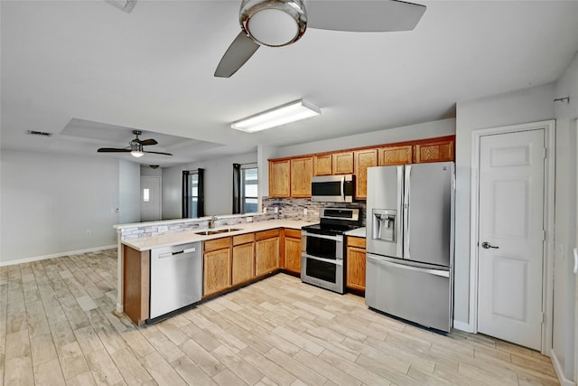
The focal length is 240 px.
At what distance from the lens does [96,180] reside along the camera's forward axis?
5879 mm

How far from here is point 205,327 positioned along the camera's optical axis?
2.58m

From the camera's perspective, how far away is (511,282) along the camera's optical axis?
7.55 feet

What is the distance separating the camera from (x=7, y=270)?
4430mm

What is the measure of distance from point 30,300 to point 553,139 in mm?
6152

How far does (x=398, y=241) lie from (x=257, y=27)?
8.31 feet

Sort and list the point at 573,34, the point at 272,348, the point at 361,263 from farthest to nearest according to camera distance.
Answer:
the point at 361,263, the point at 272,348, the point at 573,34

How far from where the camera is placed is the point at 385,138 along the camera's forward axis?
377 cm

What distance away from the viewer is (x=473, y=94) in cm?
233

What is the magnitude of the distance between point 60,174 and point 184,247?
4.74 meters

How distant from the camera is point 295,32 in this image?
3.43 feet

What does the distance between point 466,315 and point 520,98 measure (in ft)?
7.25

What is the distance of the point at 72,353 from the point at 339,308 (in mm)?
2712

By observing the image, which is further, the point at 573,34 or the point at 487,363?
the point at 487,363

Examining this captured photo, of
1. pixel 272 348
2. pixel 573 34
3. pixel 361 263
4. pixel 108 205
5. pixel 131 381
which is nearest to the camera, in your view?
pixel 573 34

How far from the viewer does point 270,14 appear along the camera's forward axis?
957mm

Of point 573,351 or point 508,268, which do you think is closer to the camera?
point 573,351

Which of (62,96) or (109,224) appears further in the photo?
(109,224)

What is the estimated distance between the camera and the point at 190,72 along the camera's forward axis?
1.95 m

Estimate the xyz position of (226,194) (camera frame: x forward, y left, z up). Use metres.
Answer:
(6.20, 1.62, -0.05)

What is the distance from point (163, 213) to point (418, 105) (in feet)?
27.7

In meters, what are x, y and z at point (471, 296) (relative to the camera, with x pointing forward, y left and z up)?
(2.48, -1.89, -1.07)

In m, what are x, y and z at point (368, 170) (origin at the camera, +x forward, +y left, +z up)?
(3.02, -1.00, 0.29)
